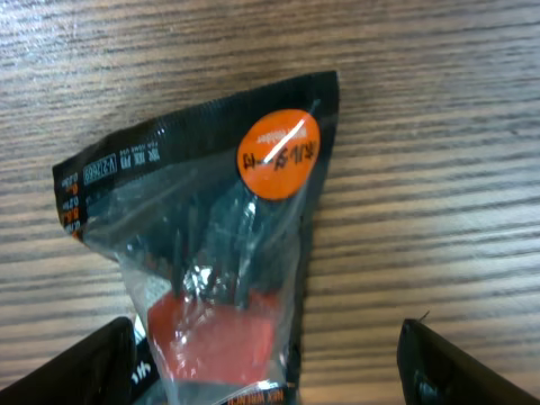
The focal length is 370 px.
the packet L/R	left
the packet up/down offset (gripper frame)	up: 3.8 cm
